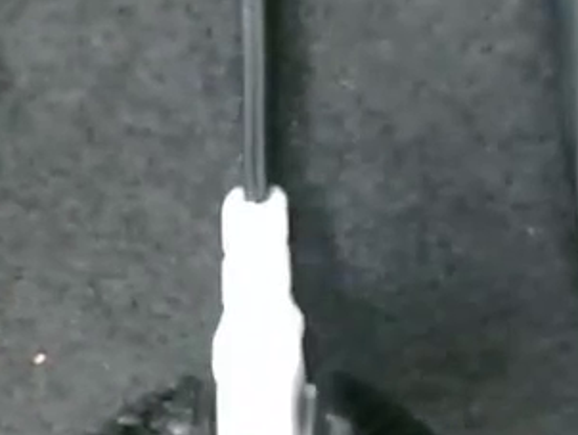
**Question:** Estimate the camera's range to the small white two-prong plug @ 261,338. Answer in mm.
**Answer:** Roughly 111 mm.

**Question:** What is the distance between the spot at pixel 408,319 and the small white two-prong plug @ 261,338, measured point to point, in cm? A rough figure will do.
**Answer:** Roughly 2 cm.

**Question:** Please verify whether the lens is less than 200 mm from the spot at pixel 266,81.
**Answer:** Yes.

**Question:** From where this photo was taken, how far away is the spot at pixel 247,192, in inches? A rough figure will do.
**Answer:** Roughly 4 in.

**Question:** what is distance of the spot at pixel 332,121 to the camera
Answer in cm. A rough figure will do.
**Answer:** Roughly 11 cm.

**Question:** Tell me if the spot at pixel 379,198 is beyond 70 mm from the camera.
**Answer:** Yes.

